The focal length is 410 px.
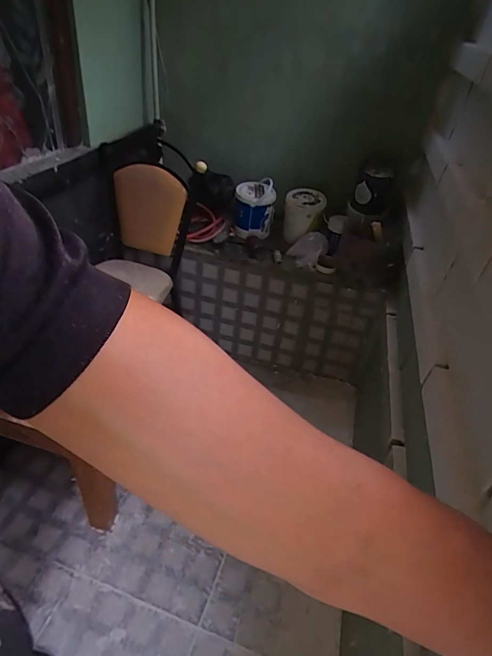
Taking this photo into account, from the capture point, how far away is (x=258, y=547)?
6.83 inches

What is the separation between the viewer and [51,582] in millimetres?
1231

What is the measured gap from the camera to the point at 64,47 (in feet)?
4.307

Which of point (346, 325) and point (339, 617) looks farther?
point (346, 325)

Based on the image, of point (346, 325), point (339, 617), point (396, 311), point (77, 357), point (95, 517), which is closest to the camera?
point (77, 357)

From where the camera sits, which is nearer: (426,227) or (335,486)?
(335,486)

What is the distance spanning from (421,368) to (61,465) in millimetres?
1239

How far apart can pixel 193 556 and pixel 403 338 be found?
101.1 cm

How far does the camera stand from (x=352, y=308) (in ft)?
5.690

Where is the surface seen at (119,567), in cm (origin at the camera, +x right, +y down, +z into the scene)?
(-39.4, 74.2, 128.2)

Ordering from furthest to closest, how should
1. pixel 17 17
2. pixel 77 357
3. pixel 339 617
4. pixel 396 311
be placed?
pixel 396 311 > pixel 339 617 > pixel 17 17 > pixel 77 357

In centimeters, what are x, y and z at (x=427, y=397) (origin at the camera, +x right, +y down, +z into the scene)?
(42.3, 16.2, 96.4)

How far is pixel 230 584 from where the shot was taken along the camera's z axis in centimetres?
127.2

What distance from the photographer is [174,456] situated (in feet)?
0.531

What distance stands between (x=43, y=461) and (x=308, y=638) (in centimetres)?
102.4

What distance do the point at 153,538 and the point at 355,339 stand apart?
3.666 ft

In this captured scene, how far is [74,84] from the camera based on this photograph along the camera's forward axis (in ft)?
4.545

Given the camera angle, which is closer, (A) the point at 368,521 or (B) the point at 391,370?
(A) the point at 368,521

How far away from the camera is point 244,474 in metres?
0.166

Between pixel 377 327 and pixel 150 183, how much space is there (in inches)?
42.54

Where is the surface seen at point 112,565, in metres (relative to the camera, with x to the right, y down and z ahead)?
(-0.414, 0.738, 1.284)

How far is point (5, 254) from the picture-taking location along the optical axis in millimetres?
147

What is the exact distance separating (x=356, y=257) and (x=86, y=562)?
1419 mm
